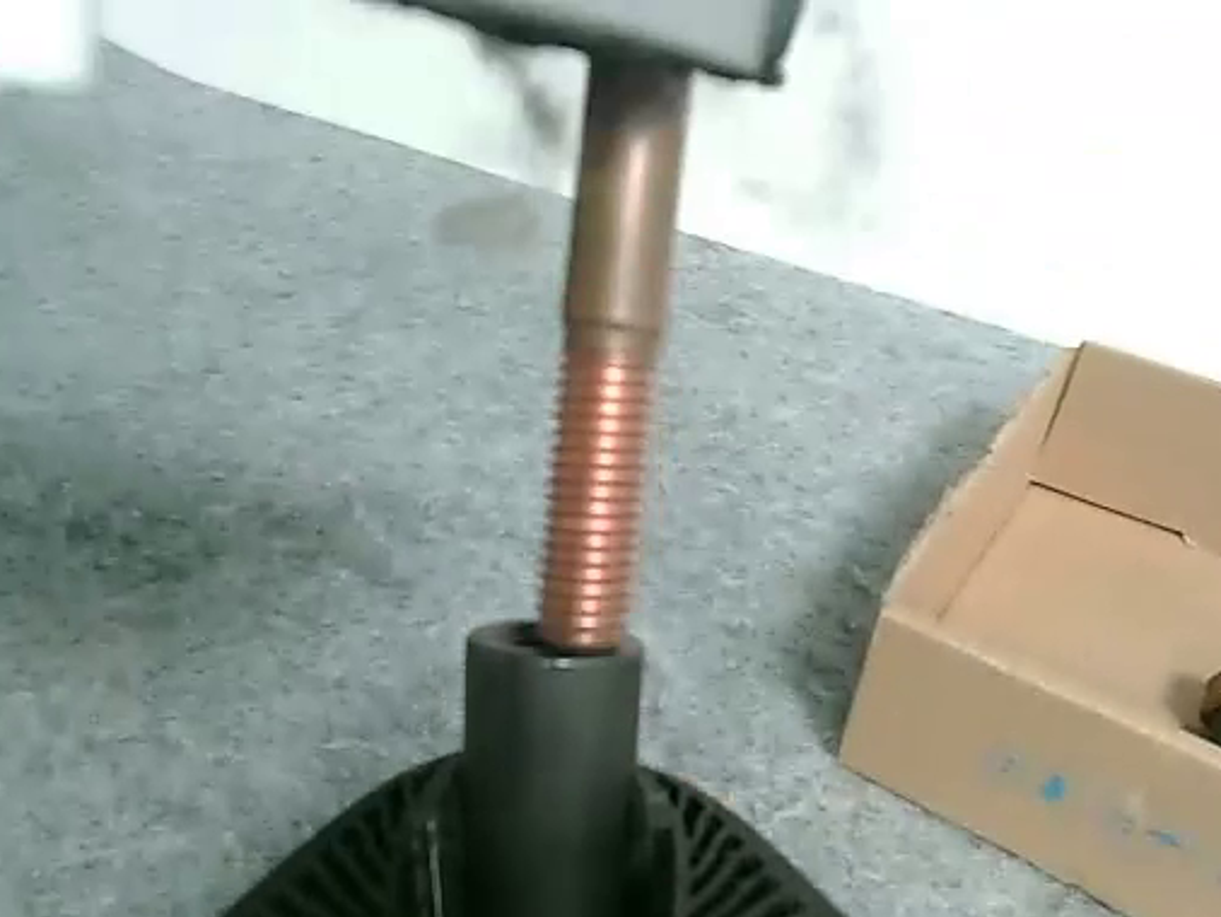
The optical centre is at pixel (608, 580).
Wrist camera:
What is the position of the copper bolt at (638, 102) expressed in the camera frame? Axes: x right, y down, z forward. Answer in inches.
(0.1, -1.9, 4.3)

